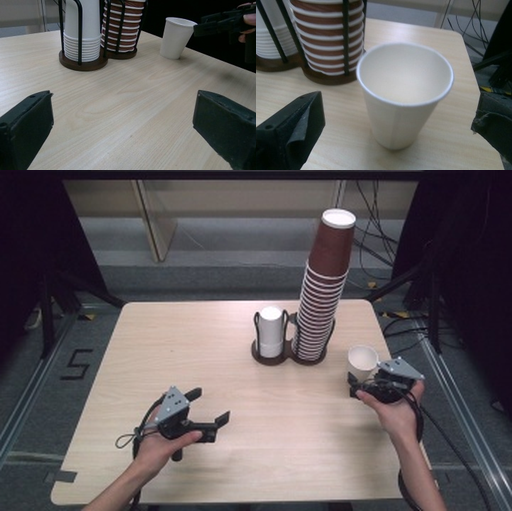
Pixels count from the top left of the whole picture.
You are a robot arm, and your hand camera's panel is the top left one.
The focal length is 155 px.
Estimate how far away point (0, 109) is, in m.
0.203
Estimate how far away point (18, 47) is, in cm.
35.8
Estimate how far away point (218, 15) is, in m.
0.339
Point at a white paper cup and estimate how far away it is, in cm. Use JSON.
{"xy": [176, 37], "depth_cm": 36.6}
